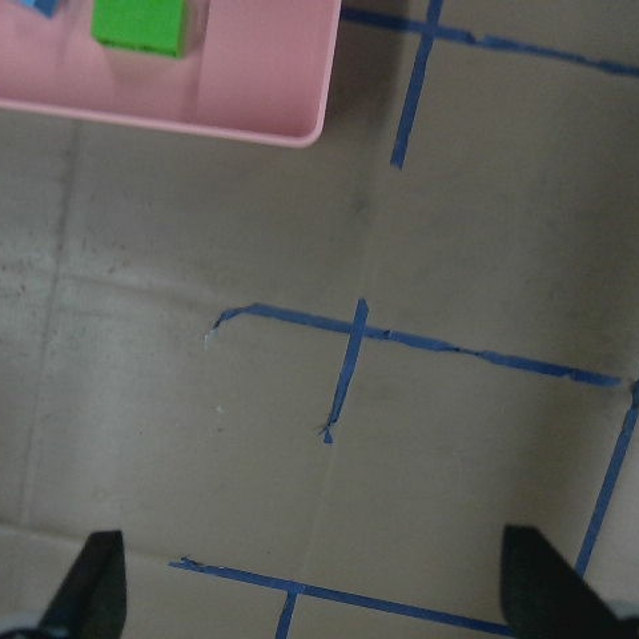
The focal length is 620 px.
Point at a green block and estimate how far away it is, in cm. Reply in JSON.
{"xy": [141, 25], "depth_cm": 44.1}
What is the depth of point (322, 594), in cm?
54.9
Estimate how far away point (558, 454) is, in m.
0.520
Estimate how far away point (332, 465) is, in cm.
52.7
